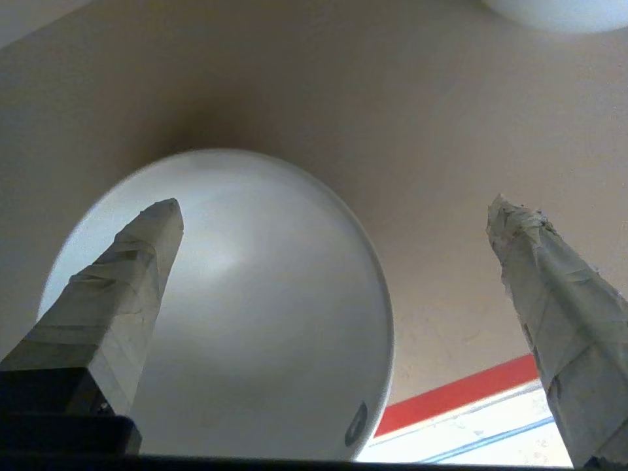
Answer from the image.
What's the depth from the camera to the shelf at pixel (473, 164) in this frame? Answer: The camera is 18 cm from the shelf at pixel (473, 164).
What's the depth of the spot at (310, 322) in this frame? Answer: The camera is 16 cm from the spot at (310, 322).
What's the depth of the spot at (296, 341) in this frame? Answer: The camera is 16 cm from the spot at (296, 341).
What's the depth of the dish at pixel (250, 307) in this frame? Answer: The camera is 17 cm from the dish at pixel (250, 307).
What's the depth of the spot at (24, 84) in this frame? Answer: The camera is 23 cm from the spot at (24, 84).
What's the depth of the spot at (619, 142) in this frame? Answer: The camera is 17 cm from the spot at (619, 142).
